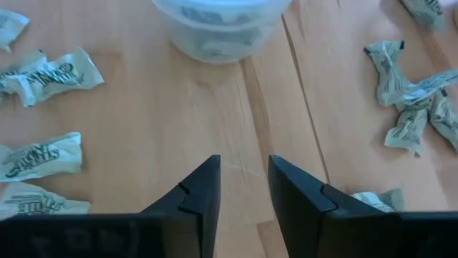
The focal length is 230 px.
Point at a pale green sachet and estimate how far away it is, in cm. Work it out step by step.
Location: (50, 158)
Endpoints: (38, 143), (43, 176)
Apparent span = sqrt((43 - 38)^2 + (176 - 143)^2) = 33 px
Real span: about 2.2 cm
Distance from the camera = focal length * real span / apparent span = 230 * 2.2 / 33 = 15.3 cm
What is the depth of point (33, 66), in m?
0.162
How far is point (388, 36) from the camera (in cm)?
20.2
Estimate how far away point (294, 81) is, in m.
0.185
